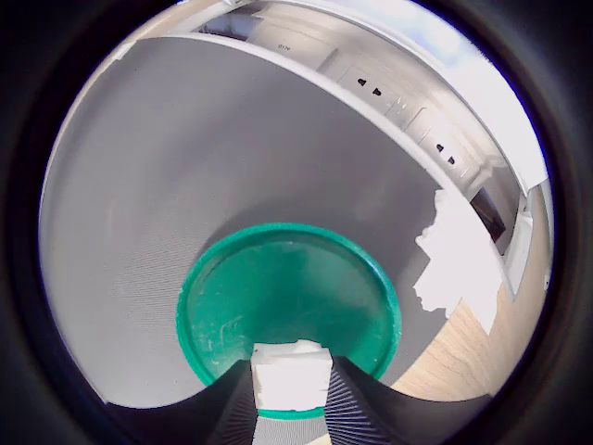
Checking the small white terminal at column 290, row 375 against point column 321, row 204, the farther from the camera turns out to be point column 321, row 204.
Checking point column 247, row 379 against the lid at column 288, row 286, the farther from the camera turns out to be the lid at column 288, row 286.
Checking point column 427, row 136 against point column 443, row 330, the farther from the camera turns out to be point column 427, row 136.
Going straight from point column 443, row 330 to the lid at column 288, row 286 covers 0.075 metres.
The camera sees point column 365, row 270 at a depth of 0.086 metres.
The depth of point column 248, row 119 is 0.092 metres.
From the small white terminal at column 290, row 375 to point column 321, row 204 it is 0.059 metres.
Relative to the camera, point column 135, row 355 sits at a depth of 0.086 metres.
